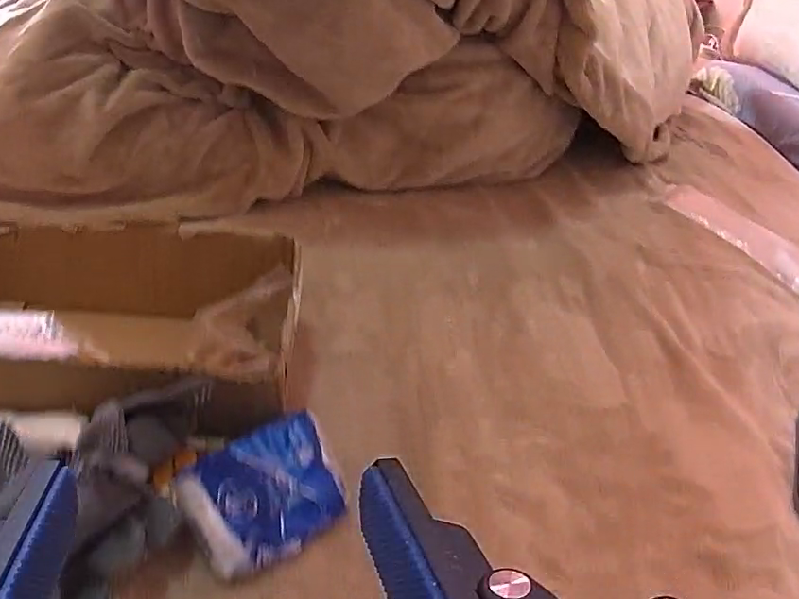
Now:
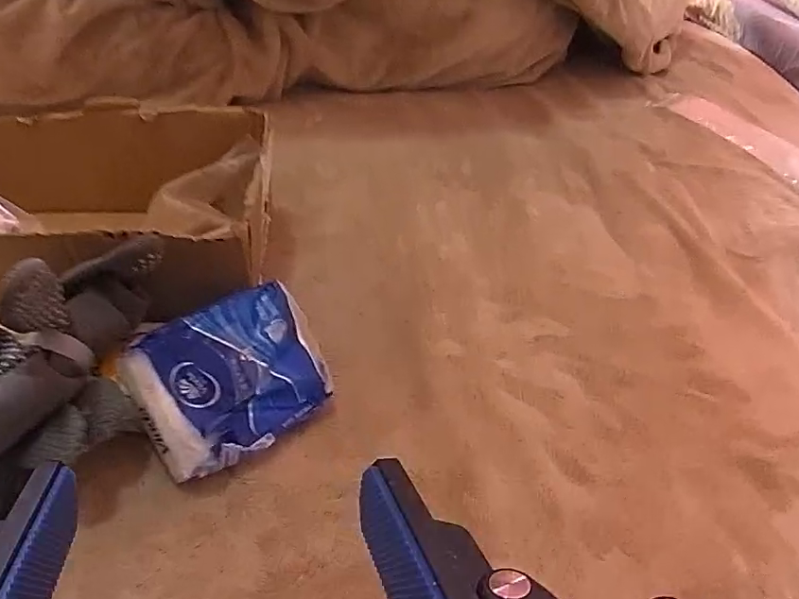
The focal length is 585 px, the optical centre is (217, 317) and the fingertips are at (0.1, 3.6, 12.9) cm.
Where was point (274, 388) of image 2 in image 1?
[301, 503]
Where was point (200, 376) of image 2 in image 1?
[242, 494]
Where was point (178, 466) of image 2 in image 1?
[220, 567]
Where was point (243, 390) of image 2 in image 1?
[276, 505]
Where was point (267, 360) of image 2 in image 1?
[296, 479]
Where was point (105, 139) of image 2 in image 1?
[146, 255]
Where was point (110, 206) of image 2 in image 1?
[148, 311]
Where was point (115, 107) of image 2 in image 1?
[155, 223]
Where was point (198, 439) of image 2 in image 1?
[238, 546]
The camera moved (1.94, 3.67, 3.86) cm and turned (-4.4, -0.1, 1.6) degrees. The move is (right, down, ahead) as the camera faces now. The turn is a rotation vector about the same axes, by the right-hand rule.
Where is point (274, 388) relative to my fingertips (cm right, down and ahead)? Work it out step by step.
Match in image 1: (301, 503)
Lens distortion: too large to triangulate
Depth by eye ≈ 22.7 cm
Right of the camera = (x − centre x) × depth / focal length = (274 − 217) × 22.7 / 585 = 2.2 cm
Down from the camera = (y − centre y) × depth / focal length = (388 − 317) × 22.7 / 585 = 2.8 cm
Offset = (right, down, depth) − fingertips = (2.2, 2.8, 22.7) − (0.1, 3.6, 12.9) = (2.1, -0.8, 9.8) cm
Would the fingertips close on that exact spot? no
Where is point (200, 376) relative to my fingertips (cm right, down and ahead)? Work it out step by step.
Match in image 1: (242, 494)
Lens distortion: too large to triangulate
Depth by eye ≈ 21.8 cm
Right of the camera = (x − centre x) × depth / focal length = (200 − 217) × 21.8 / 585 = -0.6 cm
Down from the camera = (y − centre y) × depth / focal length = (376 − 317) × 21.8 / 585 = 2.2 cm
Offset = (right, down, depth) − fingertips = (-0.6, 2.2, 21.8) − (0.1, 3.6, 12.9) = (-0.7, -1.4, 8.9) cm
Would the fingertips close on that exact spot? no
